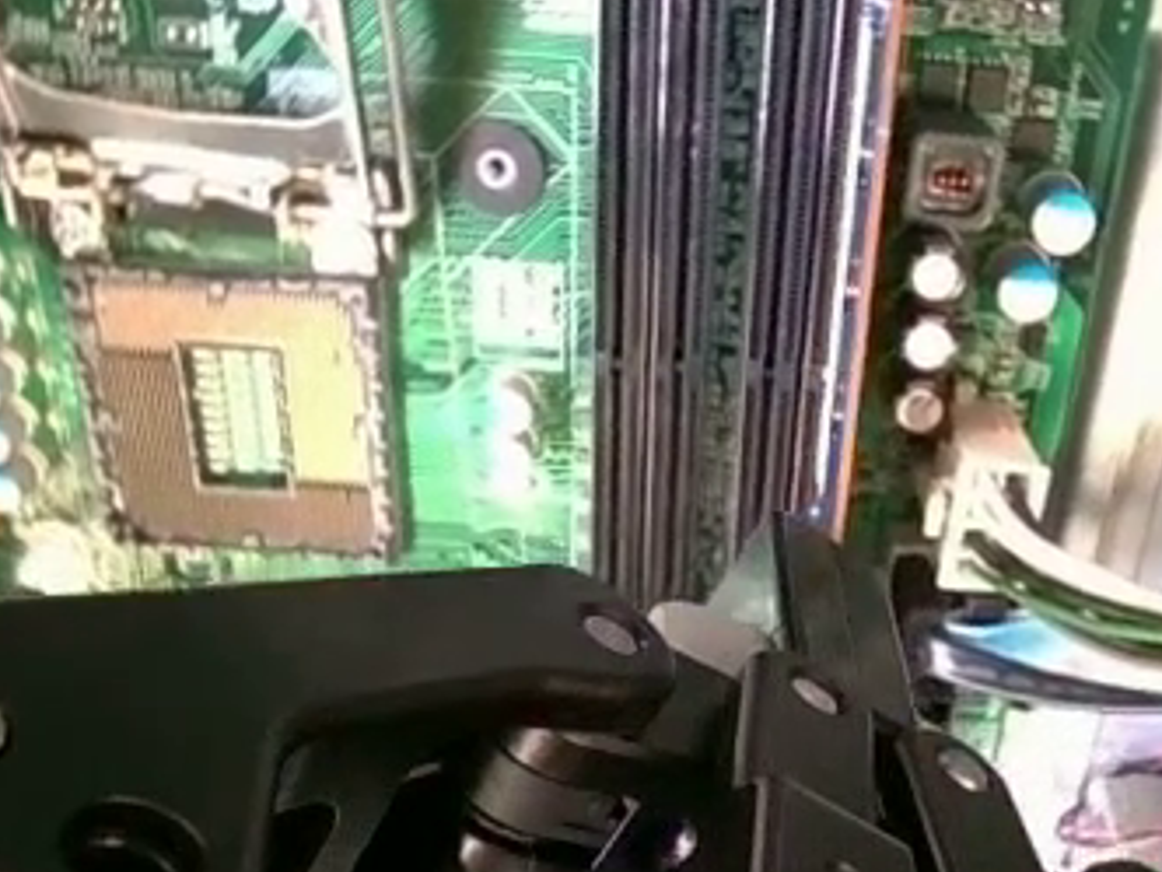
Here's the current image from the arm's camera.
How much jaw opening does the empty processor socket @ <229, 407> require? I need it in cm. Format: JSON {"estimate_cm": 4.1}
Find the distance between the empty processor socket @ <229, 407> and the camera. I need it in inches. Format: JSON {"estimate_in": 7.7}
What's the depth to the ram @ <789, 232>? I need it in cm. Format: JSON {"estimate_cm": 17.8}
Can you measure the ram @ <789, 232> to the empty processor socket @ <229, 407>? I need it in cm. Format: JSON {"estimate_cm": 8.4}
